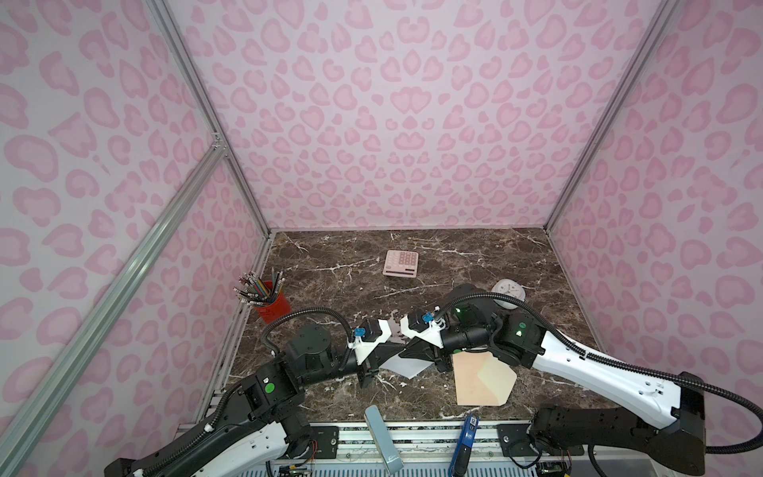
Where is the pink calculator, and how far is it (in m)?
(400, 264), 1.093 m
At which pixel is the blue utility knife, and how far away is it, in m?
(462, 452), 0.720 m
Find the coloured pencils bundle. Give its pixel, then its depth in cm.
(252, 289), 86.4 cm
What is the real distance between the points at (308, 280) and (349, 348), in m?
0.627
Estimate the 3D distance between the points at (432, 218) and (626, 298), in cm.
69.6
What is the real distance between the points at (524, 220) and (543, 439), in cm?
84.9
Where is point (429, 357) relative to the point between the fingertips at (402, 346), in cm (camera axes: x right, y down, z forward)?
5.6, 2.3, 0.1
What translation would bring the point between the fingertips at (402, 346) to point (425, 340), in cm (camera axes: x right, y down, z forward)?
3.9, -3.0, -6.0
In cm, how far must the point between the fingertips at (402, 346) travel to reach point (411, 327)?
10.0
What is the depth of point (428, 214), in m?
1.221
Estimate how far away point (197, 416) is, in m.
0.839
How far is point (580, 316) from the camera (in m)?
0.974
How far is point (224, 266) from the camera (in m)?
0.999
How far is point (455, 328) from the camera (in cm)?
57.9
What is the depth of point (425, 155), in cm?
102.5
